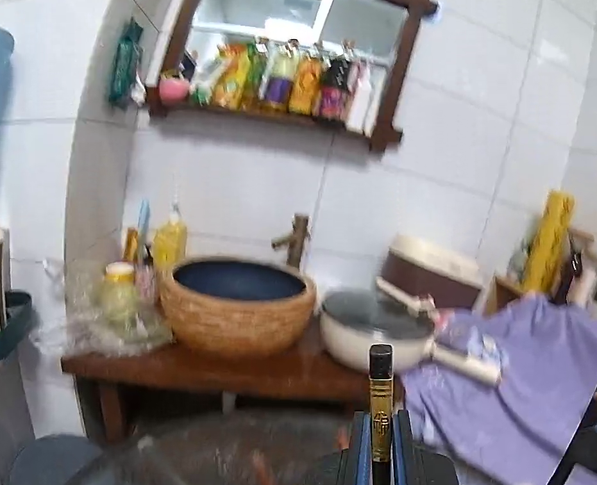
Question: how far away is the wooden counter at pixel <205, 368> from the camera in this shot
A rough figure will do.
Answer: Roughly 80 cm.

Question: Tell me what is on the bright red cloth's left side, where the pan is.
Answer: The cloth is purple, not red, and the light-coloured pan with a lid is at its left.

Question: How far off is the spot at pixel <514, 185> from whoever took this picture? A rough figure will do.
Answer: Roughly 125 cm.

Question: Looking at this photo, is the spot at pixel <595, 26> farther from the camera than the point at pixel <545, 396>? Reply YES or NO.
Answer: YES.

Question: i need the depth for the point at pixel <381, 403>
A rough figure will do.
Answer: Roughly 11 cm.

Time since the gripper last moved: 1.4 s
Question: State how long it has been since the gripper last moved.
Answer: 1.4 seconds

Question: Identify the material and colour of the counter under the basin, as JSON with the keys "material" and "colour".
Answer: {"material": "wood", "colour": "reddish brown"}

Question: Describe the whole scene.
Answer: A round basin with a brown textured outside and a dark blue inside sits on a wooden counter against a white tiled wall, next to a light-coloured pan with a lid. Above it, a wooden-framed mirror has a shelf lined with colourful bottles and packets. A purple cloth is draped on the right, and part of the gripper shows at the bottom.

